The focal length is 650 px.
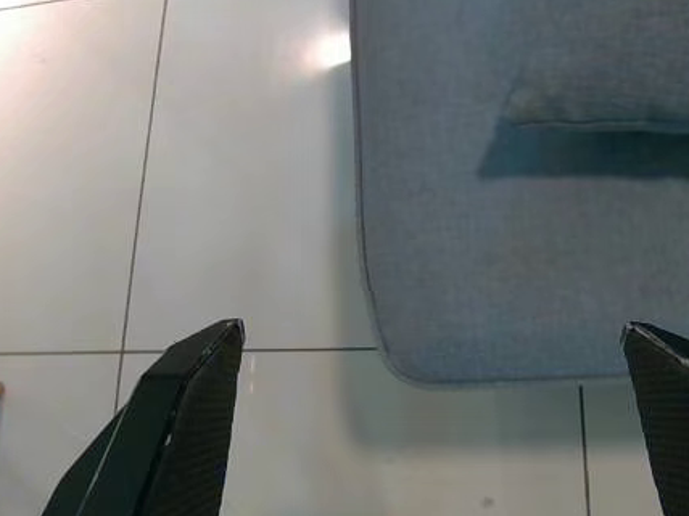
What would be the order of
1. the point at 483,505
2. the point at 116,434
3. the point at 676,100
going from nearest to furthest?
the point at 116,434 → the point at 676,100 → the point at 483,505

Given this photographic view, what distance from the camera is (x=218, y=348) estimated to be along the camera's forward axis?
101 millimetres

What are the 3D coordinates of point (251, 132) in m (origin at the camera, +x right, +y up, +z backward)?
(-0.119, 0.164, -0.856)

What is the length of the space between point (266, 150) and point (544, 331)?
21.46 inches

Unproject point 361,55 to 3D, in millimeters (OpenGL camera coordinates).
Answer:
(13, 144, -462)

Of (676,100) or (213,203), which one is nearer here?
(676,100)

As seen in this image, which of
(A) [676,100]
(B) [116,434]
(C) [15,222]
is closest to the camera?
(B) [116,434]

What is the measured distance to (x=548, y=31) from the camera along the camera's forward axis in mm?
365

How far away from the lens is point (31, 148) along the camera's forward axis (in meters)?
0.94

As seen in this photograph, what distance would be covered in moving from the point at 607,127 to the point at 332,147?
48.6cm

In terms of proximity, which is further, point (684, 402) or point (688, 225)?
point (688, 225)

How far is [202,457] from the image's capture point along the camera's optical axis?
90 mm

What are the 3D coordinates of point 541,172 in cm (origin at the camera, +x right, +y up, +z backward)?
(12.4, 5.4, -40.1)

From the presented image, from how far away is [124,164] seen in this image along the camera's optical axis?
0.89 meters

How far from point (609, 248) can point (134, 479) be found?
35.5 cm

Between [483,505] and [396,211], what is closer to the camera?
[396,211]

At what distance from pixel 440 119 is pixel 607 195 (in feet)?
0.39

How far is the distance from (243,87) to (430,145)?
0.52 m

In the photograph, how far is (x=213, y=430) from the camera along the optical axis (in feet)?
0.31

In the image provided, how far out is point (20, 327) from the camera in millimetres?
866

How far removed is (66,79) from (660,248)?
87.4cm

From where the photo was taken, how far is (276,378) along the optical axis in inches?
29.63

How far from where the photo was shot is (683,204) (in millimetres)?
372
